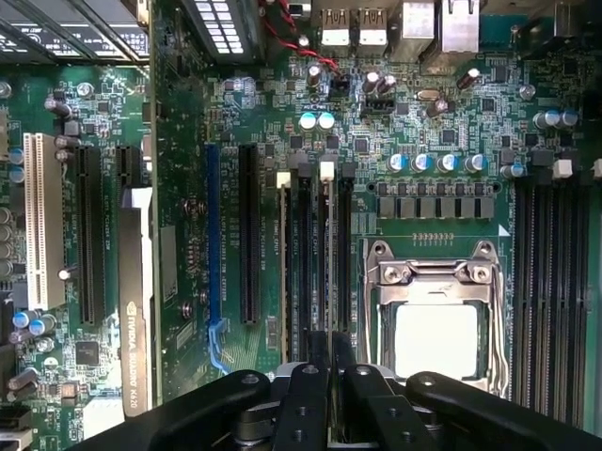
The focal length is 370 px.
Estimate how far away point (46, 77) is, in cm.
18.7
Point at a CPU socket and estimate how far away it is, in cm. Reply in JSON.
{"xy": [435, 318], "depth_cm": 19.0}
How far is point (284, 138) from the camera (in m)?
0.191
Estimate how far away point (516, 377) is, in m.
0.195
